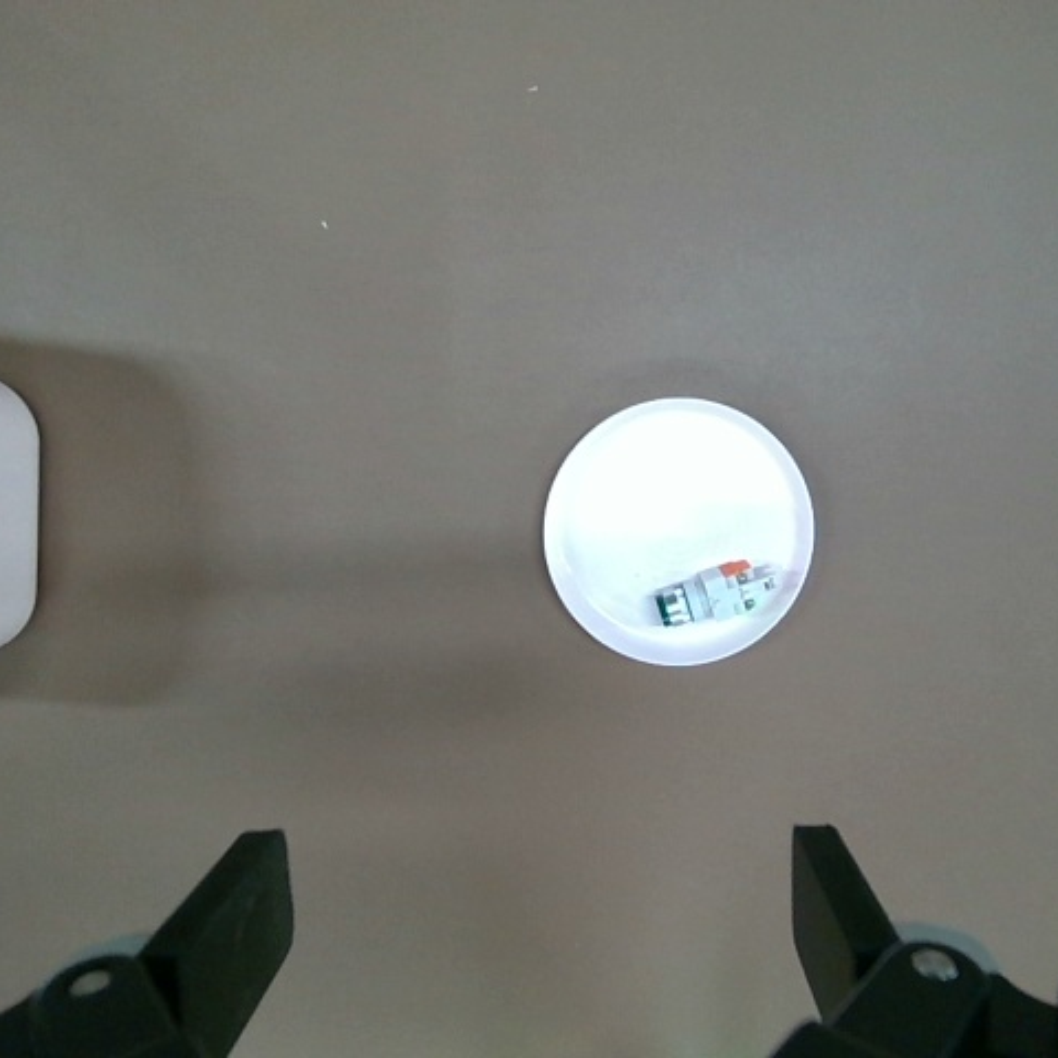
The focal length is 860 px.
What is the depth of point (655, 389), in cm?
58.8
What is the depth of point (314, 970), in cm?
64.6
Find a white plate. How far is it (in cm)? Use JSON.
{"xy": [677, 486], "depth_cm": 58.9}
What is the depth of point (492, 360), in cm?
58.8
